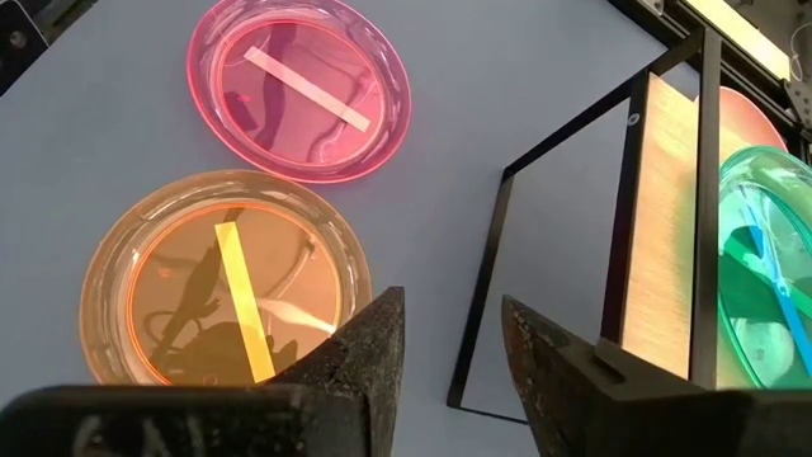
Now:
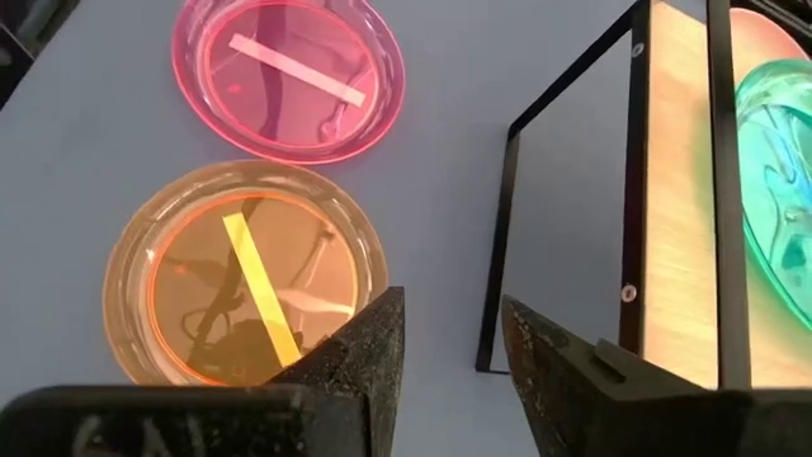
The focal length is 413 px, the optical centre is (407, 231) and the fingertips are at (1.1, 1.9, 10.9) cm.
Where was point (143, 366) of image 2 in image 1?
[113, 369]
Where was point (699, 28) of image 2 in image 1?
[691, 107]
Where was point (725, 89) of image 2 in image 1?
[711, 164]
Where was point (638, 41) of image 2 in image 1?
[635, 111]
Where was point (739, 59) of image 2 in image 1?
[723, 138]
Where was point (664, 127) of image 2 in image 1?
[651, 194]
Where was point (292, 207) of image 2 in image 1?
[285, 222]
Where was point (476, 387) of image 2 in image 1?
[447, 421]
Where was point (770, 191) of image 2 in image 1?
[742, 264]
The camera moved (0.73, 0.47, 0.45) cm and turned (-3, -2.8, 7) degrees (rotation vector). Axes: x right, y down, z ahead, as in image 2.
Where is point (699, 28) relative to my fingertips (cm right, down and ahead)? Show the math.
Match in image 1: (691, 107)
Lens distortion: small
With the camera's turn undone = (691, 107) rotated by (3, 2.8, -7) degrees = (708, 41)
Shift in y = 41 - 28 = 13 px
Pixels from centre = 41 - 231 = -190 px
Depth = (focal length * move down - pixels from centre * move ahead) / shift = (413 * 0.47 - (-190) * 0.45) / 13 = (194.11 - (-85.5)) / 13 = 279.61 / 13 = 21.5 cm
Right of the camera ~ 15.4 cm
Down from the camera ~ -10.7 cm
Offset = (right, down, depth) - fingertips = (15.4, -10.7, 21.5) - (1.1, 1.9, 10.9) = (14.3, -12.6, 10.6) cm
Between the fingers? no
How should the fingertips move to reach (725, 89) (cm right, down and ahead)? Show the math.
Match in image 1: (711, 164)
Lens distortion: small
With the camera's turn undone = (711, 164) rotated by (3, 2.8, -7) degrees = (735, 99)
Shift in x = 735 - 725 = 10 px
Pixels from centre = 735 - 407 = 328 px
Depth = (focal length * move right - pixels from centre * move ahead) / shift = (413 * 0.73 - 328 * 0.45) / 10 = (301.49 - 147.6) / 10 = 153.89 / 10 = 15.4 cm
Right of the camera = (x - centre x) * depth / focal length = (725 - 407) * 15.4 / 413 = 11.9 cm
Down from the camera = (y - centre y) * depth / focal length = (89 - 231) * 15.4 / 413 = -5.3 cm
Offset = (right, down, depth) - fingertips = (11.9, -5.3, 15.4) - (1.1, 1.9, 10.9) = (10.8, -7.2, 4.5) cm
Between the fingers? no
